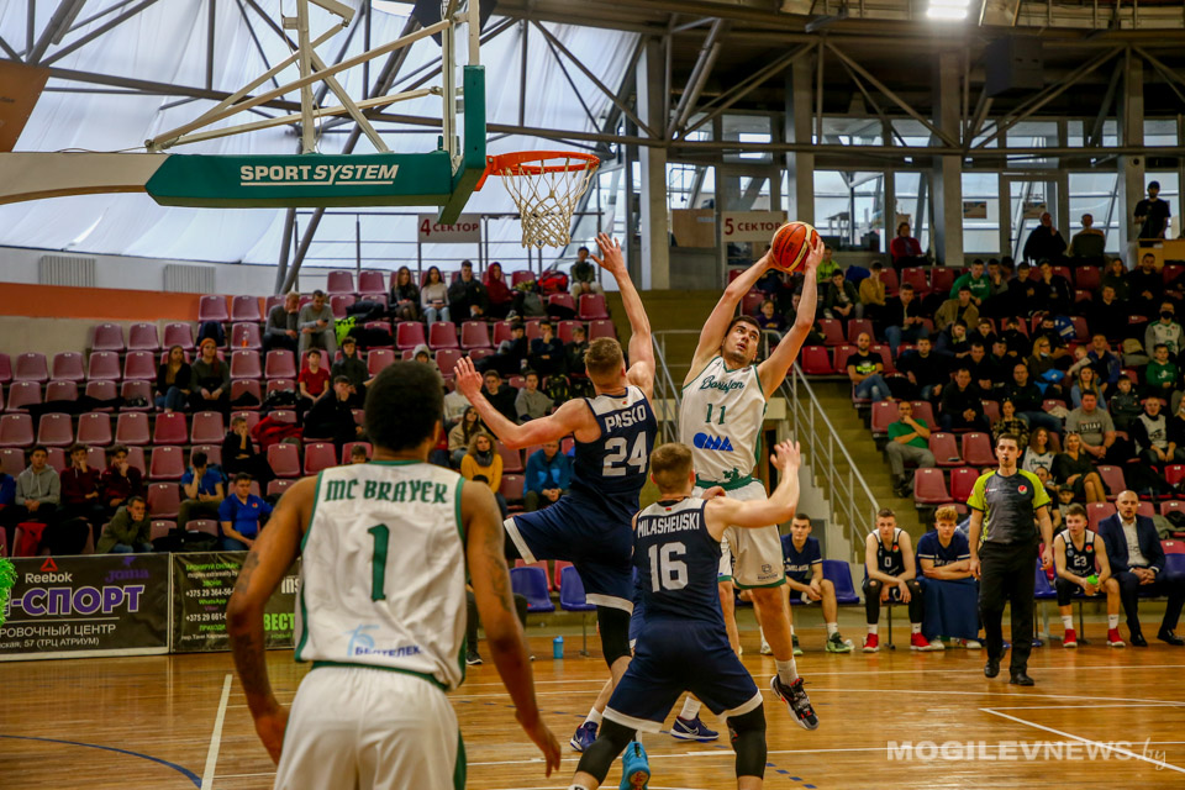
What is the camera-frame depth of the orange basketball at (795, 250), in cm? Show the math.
Edges: (794, 221), (794, 273)
True size across the line of sight ≈ 30.1 cm
Apparent size = 273 − 221 = 52 px
Focal length ≈ 1210 px
Distance from the camera = focal length × true size / apparent size = 1210 × 30.1 / 52 = 700.4 cm
